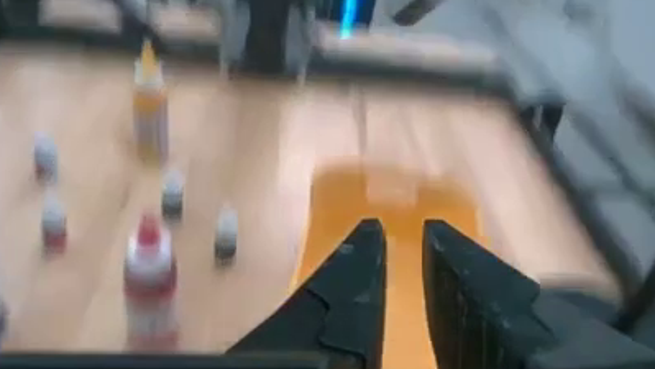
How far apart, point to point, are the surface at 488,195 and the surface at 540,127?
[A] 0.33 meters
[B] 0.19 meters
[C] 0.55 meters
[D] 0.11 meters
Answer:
B
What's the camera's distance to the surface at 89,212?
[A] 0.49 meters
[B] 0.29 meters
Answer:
A
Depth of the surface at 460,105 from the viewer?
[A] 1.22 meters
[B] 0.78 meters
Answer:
B
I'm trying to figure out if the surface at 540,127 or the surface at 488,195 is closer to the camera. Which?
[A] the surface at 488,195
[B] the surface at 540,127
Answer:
A
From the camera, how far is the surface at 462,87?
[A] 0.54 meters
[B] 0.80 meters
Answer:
B
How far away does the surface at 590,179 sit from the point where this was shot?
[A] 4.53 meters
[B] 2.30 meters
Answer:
B
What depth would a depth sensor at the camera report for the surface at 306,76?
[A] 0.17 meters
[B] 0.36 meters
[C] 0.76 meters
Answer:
C
